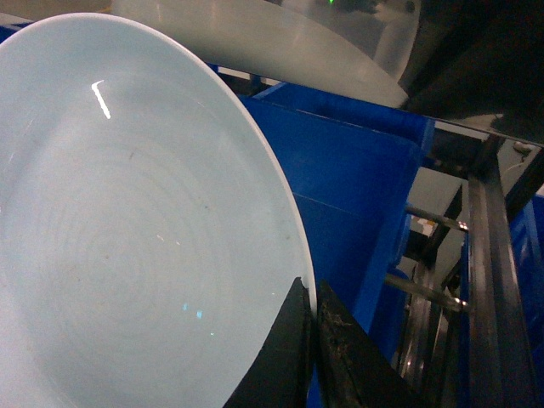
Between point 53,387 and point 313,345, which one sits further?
point 53,387

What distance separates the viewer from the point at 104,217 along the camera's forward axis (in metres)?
0.133

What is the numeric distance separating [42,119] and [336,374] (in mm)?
142

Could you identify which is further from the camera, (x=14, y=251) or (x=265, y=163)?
(x=14, y=251)

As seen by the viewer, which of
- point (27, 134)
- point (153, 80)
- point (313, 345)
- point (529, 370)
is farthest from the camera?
point (529, 370)

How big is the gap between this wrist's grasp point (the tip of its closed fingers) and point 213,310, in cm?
3.7

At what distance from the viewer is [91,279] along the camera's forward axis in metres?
0.138

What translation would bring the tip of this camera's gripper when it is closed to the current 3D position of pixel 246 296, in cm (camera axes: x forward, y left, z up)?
(0.9, 1.9, -0.4)

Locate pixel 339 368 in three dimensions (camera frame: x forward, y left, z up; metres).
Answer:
(0.070, -0.013, -0.032)

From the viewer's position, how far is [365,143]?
510mm

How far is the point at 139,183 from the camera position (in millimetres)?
126

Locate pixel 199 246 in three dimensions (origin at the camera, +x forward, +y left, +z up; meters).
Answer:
(0.119, 0.027, -0.012)

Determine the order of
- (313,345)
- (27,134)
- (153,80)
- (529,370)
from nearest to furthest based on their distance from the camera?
(313,345)
(153,80)
(27,134)
(529,370)

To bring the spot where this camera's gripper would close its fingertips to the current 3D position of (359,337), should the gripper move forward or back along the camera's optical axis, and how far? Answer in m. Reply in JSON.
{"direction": "back", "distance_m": 0.026}

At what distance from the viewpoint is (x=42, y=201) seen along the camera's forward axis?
0.142 meters

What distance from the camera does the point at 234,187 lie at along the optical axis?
0.106 metres

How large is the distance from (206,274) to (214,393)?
1.59 inches

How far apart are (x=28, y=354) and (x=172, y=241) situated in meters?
0.090

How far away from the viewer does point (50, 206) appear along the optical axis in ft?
0.465

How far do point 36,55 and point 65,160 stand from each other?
38 millimetres

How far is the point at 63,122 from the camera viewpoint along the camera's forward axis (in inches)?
5.27

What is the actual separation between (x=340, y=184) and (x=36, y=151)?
0.482 metres

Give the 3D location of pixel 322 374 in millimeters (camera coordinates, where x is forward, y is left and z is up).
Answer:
(83, -11, -40)

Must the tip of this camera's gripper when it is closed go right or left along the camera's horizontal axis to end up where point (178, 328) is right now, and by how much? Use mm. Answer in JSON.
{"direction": "left", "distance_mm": 45}

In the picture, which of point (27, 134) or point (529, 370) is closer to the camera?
point (27, 134)

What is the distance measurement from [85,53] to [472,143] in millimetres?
996

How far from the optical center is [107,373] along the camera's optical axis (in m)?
0.137
